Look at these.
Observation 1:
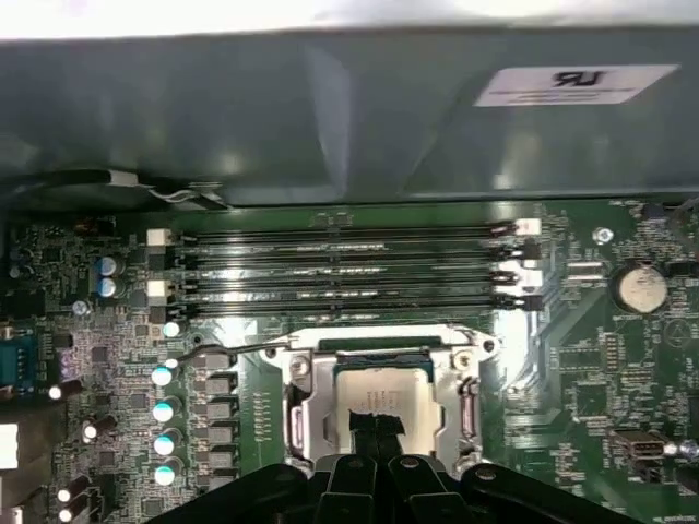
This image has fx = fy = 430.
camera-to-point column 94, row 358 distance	7 inches.
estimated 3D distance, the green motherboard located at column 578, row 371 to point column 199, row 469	7 inches.
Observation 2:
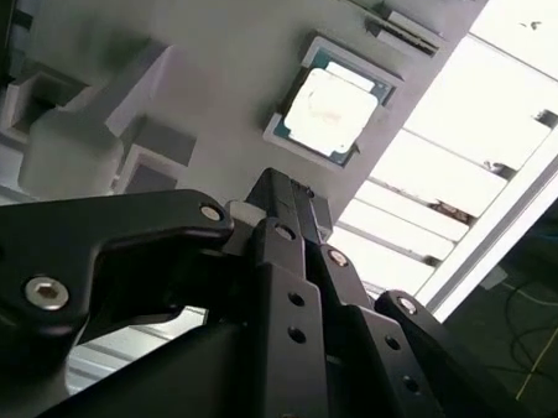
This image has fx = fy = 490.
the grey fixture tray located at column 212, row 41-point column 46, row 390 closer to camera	Point column 46, row 390.
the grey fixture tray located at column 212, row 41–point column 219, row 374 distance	9 inches.
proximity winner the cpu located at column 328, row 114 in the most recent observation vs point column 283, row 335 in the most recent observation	Point column 283, row 335 in the most recent observation.
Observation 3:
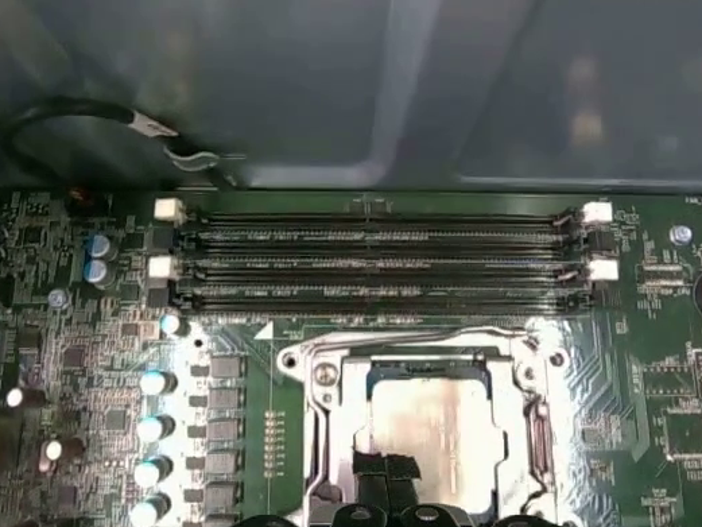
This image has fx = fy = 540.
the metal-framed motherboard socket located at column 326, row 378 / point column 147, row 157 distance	4 inches.
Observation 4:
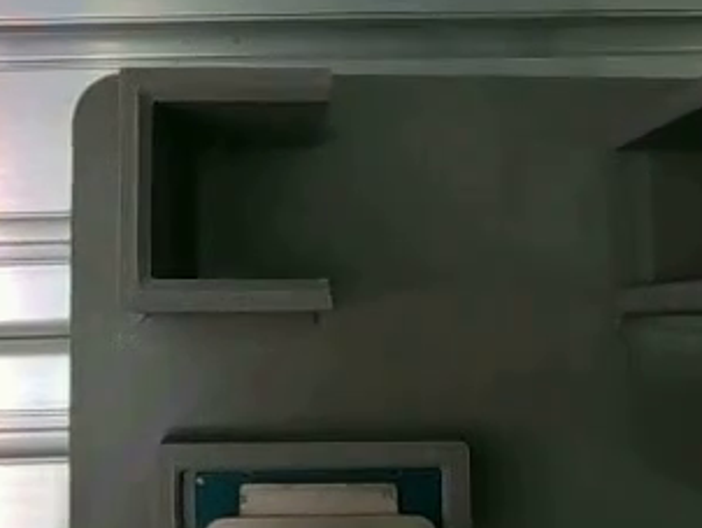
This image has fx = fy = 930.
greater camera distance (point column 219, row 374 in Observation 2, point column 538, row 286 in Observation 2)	Point column 538, row 286 in Observation 2.
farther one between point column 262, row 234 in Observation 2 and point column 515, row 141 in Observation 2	Point column 515, row 141 in Observation 2.
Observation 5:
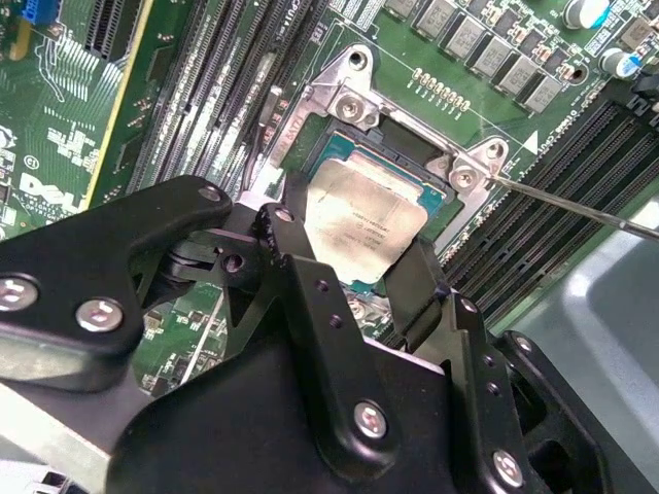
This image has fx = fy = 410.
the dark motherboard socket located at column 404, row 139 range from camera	5 inches.
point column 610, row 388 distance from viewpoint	5 inches.
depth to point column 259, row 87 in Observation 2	11 inches.
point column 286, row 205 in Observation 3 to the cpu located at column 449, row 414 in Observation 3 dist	4 inches.
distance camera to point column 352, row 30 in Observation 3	5 inches.
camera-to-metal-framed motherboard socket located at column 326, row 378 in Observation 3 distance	7 inches.
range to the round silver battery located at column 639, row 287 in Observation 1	7 inches.
